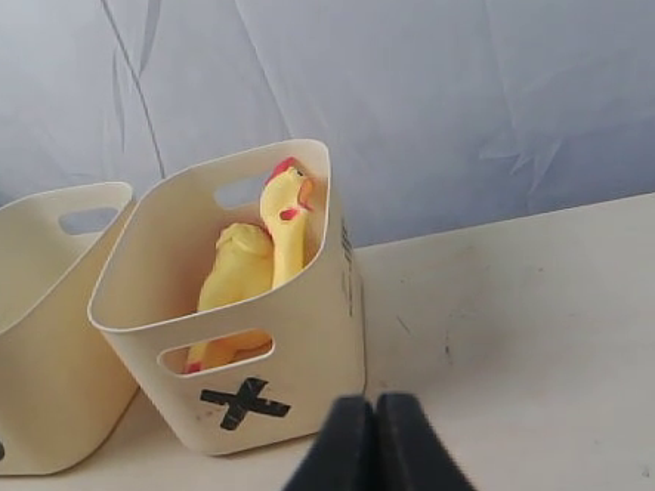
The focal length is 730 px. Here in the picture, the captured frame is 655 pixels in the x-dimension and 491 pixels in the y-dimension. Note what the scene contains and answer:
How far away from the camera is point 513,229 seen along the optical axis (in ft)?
2.328

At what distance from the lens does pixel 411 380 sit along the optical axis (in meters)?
0.576

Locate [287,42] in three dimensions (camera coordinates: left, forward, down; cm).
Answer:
(4.3, 79.5, -21.9)

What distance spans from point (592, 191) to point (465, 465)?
1.495 feet

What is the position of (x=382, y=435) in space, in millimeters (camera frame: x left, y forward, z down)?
(-7, 99, 26)

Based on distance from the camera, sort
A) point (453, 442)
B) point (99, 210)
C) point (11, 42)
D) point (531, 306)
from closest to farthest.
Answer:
point (453, 442) → point (531, 306) → point (99, 210) → point (11, 42)

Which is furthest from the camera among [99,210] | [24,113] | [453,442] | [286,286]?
[24,113]

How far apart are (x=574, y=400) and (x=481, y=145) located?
389 millimetres

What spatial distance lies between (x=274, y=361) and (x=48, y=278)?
388 millimetres

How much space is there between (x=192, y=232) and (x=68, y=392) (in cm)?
18.7

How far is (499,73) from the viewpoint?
0.767 metres

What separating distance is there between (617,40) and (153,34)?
1.619 feet

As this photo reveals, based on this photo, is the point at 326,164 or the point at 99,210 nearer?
the point at 326,164

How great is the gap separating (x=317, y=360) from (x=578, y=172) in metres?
0.453

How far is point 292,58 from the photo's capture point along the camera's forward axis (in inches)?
31.69

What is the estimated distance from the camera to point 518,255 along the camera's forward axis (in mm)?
673

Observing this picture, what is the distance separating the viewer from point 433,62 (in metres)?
0.775

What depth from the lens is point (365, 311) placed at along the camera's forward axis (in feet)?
2.209

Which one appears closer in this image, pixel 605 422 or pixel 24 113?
pixel 605 422

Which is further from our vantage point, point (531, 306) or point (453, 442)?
point (531, 306)

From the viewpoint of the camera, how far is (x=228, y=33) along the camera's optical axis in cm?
80.3

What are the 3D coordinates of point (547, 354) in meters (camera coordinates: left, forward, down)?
(-0.170, 0.552, 0.084)

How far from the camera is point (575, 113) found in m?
0.778
